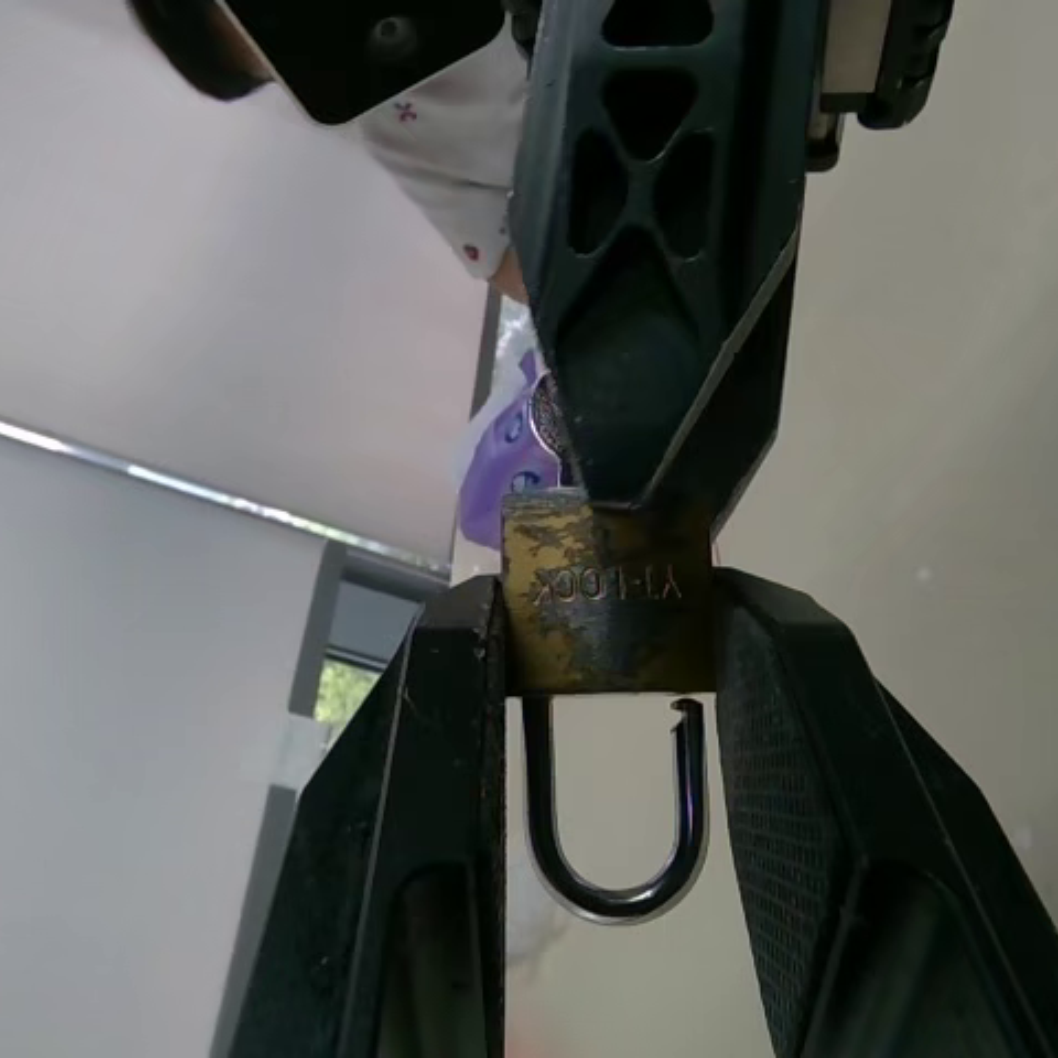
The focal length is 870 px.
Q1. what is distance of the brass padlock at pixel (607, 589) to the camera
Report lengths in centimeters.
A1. 9.5 cm

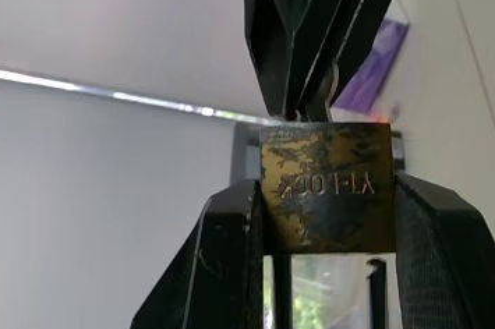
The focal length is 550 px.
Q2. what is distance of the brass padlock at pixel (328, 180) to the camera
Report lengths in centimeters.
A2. 9.7 cm

